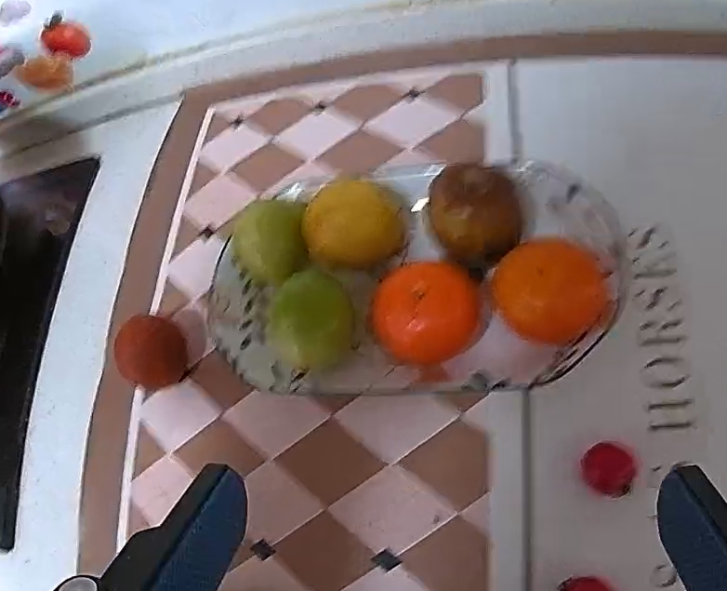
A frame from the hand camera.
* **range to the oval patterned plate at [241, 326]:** 40.3 centimeters
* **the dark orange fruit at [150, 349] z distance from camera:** 38.4 centimeters
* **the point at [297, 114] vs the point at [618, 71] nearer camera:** the point at [618, 71]
